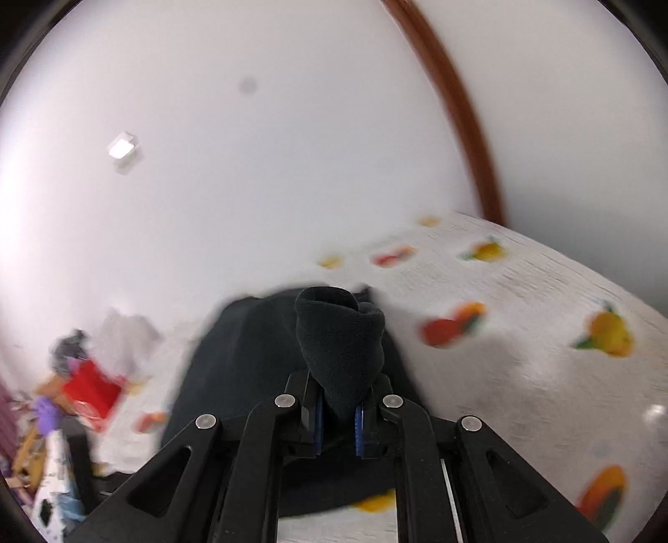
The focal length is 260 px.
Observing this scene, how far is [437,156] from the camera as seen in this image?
55.5 cm

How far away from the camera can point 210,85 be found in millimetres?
432

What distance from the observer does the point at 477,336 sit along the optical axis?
0.233m

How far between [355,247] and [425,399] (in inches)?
17.99

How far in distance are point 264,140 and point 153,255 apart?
1.418 feet

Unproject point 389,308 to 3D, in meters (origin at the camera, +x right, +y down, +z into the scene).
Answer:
(0.067, 0.033, 0.342)

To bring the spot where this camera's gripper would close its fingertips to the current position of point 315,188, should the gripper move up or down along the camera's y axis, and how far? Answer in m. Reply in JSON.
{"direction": "up", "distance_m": 0.259}

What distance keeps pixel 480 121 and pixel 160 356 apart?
3.205 feet

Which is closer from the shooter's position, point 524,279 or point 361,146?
point 524,279

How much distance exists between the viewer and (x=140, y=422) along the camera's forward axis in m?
0.318

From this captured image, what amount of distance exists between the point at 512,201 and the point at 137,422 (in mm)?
937

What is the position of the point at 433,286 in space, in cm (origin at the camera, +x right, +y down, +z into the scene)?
(13.1, 0.2, 34.2)

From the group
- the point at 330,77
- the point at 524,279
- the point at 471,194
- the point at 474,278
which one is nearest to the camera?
the point at 524,279

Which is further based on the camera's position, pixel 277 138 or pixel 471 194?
pixel 471 194

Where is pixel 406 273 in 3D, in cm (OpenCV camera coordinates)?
(10.7, -1.7, 40.2)

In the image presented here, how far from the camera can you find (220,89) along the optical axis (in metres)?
0.441

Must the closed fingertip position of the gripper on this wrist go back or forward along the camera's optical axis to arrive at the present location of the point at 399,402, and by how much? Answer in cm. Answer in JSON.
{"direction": "back", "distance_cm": 5.1}

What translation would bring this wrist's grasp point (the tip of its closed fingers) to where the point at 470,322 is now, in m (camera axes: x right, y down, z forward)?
(0.140, 0.005, 0.123)

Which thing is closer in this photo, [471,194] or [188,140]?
[188,140]

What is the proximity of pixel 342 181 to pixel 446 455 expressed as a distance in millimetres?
585

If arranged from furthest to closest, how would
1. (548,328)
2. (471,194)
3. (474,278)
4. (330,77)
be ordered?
(471,194)
(330,77)
(474,278)
(548,328)

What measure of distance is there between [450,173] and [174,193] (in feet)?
2.314

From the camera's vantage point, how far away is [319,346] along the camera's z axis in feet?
0.285

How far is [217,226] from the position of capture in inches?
22.97

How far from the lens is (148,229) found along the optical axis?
0.552 meters

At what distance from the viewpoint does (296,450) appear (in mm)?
67

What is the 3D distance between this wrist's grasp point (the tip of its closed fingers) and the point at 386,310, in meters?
0.219
